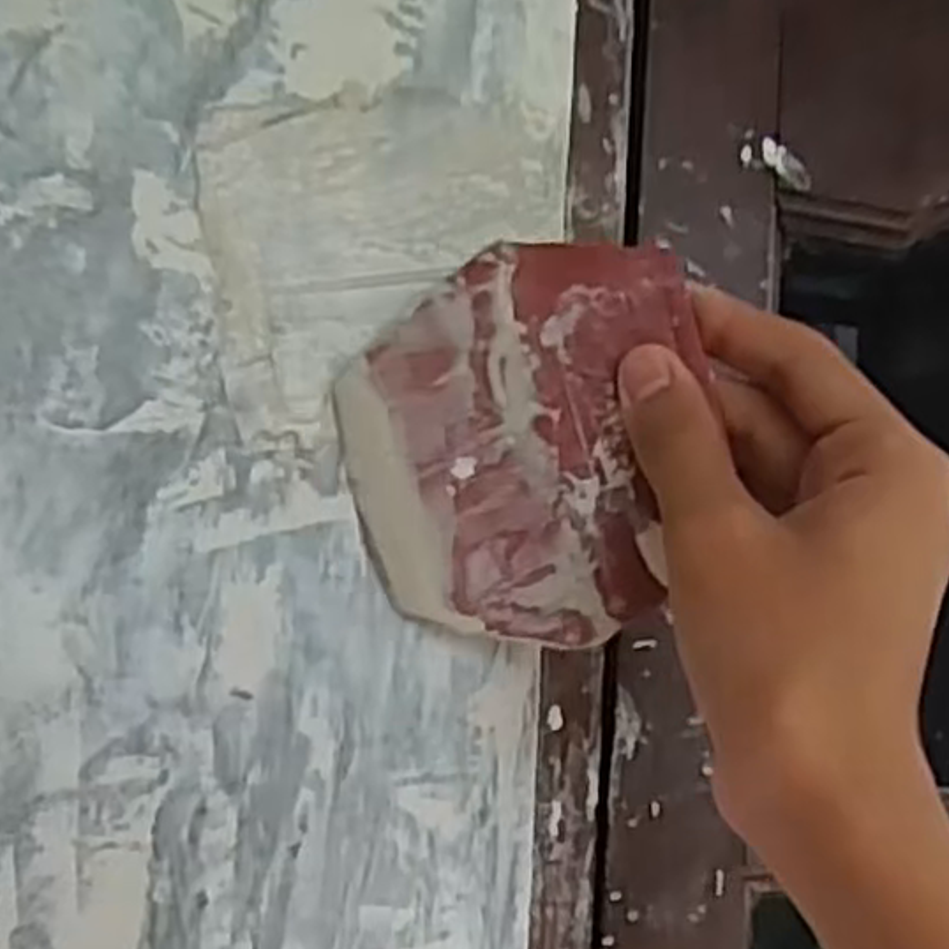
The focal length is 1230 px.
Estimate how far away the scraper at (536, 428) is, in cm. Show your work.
Edges: (549, 242), (549, 649)
True size: about 10.5 cm
Apparent size = 649 - 242 = 407 px
Depth = focal length * true size / apparent size = 1230 * 10.5 / 407 = 31.7 cm
